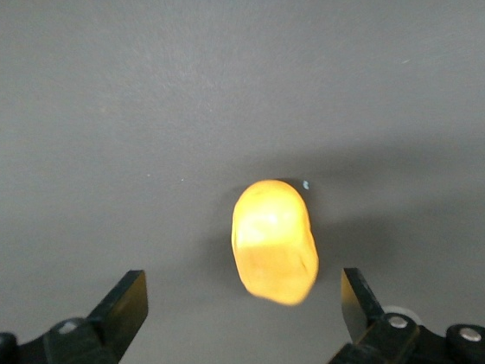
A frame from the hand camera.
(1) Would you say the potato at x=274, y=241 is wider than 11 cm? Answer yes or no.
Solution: no
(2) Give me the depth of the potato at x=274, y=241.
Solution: 22.1 cm
